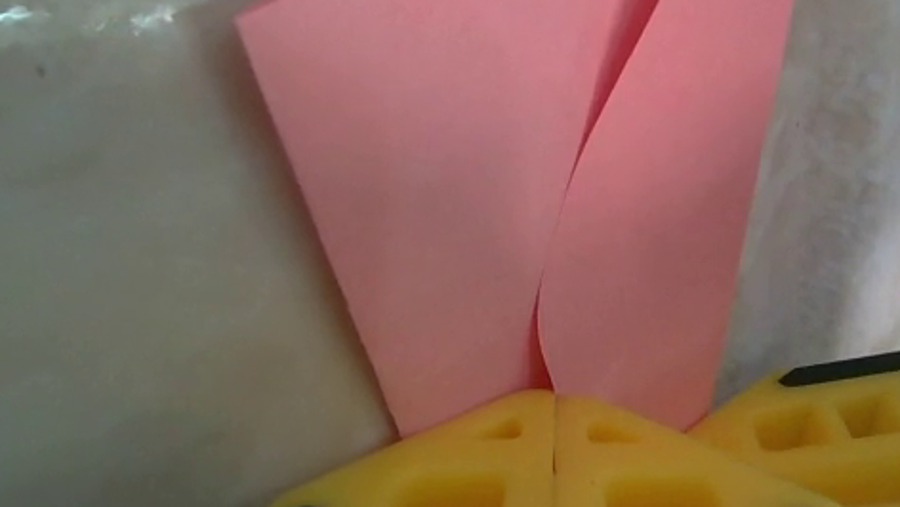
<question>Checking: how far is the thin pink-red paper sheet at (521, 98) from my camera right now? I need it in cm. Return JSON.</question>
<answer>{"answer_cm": 7.9}</answer>
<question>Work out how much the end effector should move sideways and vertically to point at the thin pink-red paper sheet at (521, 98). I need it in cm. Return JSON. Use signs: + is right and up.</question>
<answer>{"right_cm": -0.4, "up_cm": 4.3}</answer>
